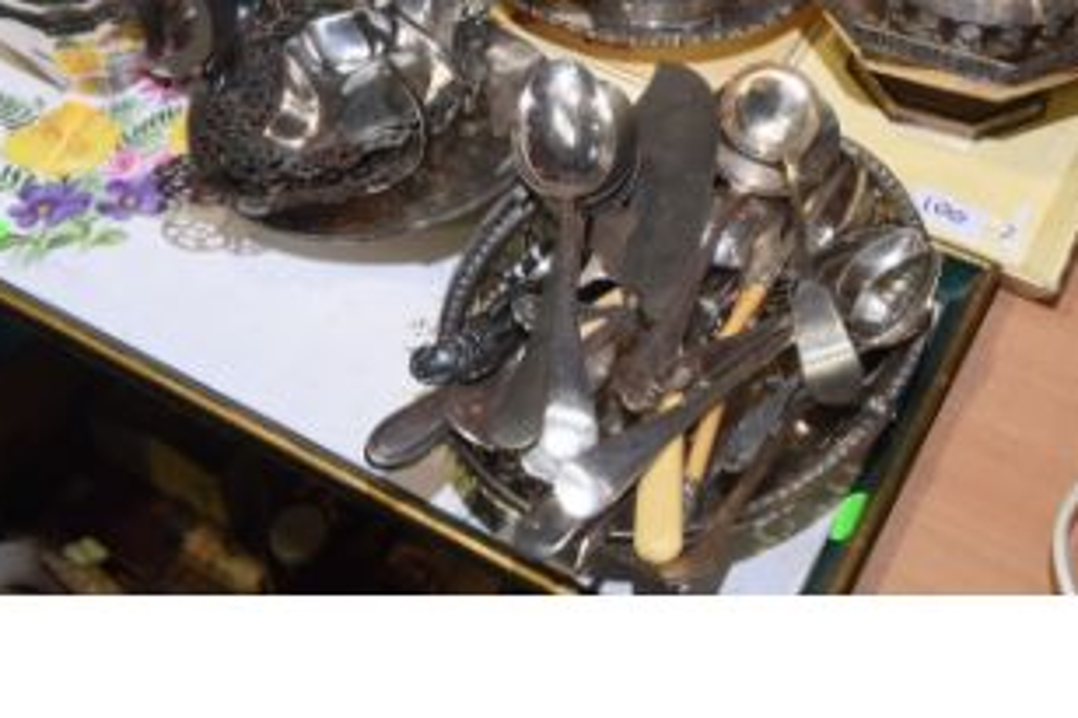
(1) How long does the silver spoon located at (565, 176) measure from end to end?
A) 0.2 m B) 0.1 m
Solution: A)
